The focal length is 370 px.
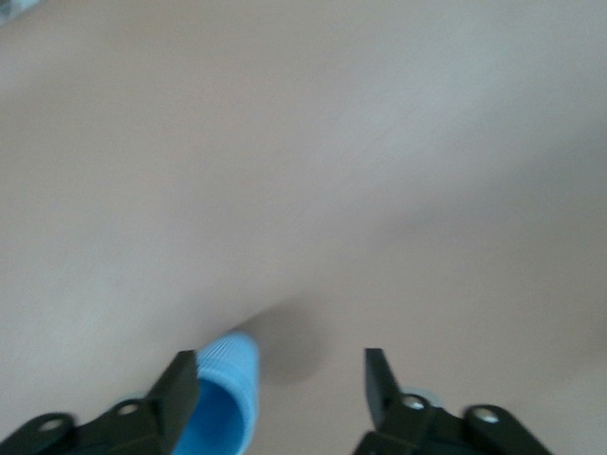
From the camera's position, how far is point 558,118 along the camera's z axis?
0.384m

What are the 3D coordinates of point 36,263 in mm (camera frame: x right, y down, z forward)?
(-299, 38, 403)

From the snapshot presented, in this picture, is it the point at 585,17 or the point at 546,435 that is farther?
the point at 546,435

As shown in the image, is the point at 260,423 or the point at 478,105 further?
the point at 260,423

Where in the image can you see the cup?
(224,398)

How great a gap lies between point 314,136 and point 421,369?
0.915 feet

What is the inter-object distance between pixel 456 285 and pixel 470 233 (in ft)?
0.191

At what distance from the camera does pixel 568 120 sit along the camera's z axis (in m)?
0.383

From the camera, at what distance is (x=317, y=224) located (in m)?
0.395

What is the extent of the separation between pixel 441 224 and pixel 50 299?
438 millimetres

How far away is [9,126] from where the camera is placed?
0.394 meters

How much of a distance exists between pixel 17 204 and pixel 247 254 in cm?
25.9

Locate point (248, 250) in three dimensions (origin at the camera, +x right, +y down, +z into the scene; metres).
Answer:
(-0.062, 0.024, 0.398)

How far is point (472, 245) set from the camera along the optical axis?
0.393m

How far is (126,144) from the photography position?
39.3 cm

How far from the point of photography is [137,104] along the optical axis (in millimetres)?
390

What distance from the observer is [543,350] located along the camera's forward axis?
39.7 centimetres
